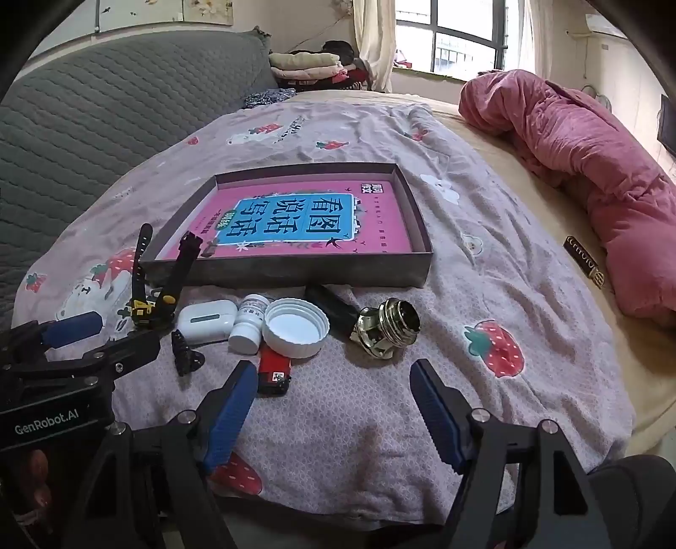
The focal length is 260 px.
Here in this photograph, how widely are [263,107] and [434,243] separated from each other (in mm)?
1005

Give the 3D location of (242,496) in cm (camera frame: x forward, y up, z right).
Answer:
(14.7, -15.6, -7.2)

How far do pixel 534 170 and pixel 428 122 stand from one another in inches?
12.99

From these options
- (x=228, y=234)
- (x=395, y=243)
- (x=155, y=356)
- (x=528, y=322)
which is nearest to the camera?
(x=155, y=356)

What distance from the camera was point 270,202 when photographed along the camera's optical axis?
0.339 metres

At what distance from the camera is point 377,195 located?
339 millimetres

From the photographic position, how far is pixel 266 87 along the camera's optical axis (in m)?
1.260

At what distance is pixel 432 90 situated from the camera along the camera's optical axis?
198.7 centimetres

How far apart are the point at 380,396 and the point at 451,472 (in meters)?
0.078

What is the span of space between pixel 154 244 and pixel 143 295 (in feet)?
0.217

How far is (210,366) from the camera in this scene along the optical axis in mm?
188

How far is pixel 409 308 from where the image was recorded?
0.183 metres

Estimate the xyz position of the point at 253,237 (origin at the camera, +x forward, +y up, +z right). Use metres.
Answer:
(0.284, 0.067, -0.095)

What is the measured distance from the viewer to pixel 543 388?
0.158 meters

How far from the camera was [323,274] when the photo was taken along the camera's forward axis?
22.6 cm

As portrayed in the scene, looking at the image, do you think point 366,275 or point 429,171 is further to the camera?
point 429,171

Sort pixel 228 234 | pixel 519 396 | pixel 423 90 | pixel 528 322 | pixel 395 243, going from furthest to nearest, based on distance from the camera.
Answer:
pixel 423 90 > pixel 228 234 > pixel 395 243 > pixel 528 322 > pixel 519 396

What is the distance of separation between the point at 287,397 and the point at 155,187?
53.2 centimetres

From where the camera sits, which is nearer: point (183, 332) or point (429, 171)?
point (183, 332)

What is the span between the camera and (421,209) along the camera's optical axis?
0.322 m

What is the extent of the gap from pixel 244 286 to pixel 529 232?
370 mm

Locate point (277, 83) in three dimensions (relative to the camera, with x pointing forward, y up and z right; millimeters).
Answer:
(1400, 1565, -427)

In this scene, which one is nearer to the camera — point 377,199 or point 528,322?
point 528,322
